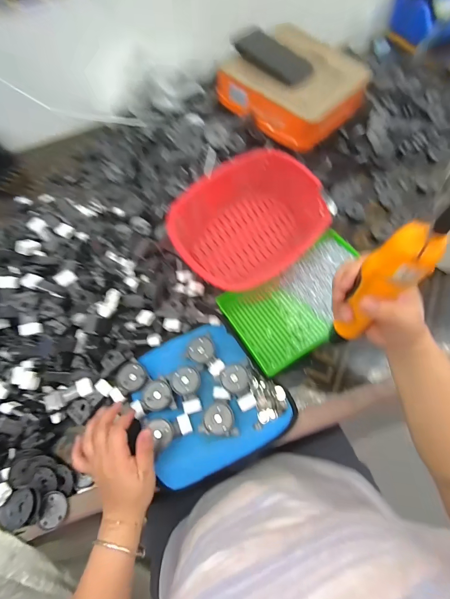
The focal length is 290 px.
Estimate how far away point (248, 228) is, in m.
0.439
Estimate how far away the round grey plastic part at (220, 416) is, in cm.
40.0
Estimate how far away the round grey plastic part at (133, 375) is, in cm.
43.7
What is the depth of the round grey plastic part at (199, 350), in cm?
44.3
